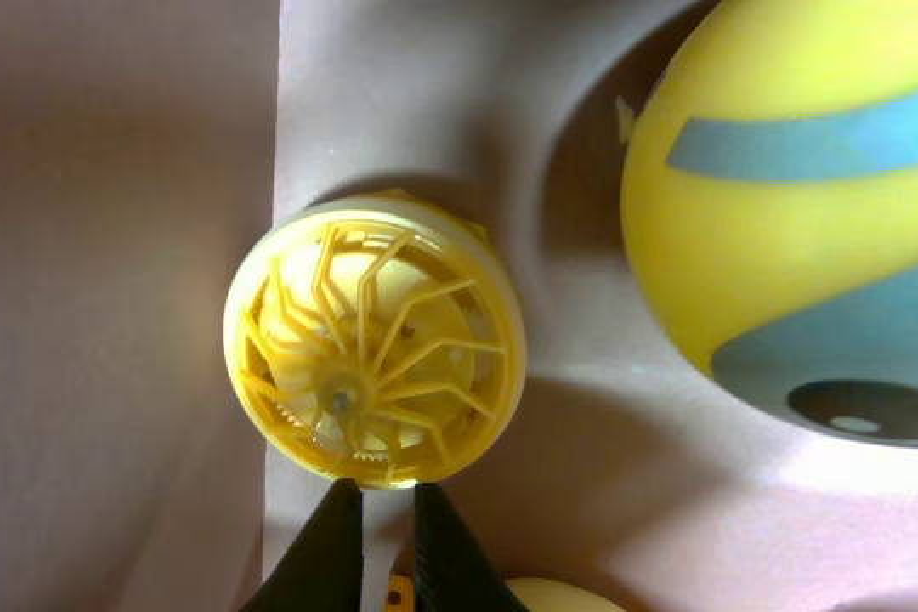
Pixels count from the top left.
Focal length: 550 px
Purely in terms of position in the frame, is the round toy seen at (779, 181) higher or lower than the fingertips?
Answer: higher
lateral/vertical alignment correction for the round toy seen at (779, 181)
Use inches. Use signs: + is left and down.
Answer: -1.6, -2.3
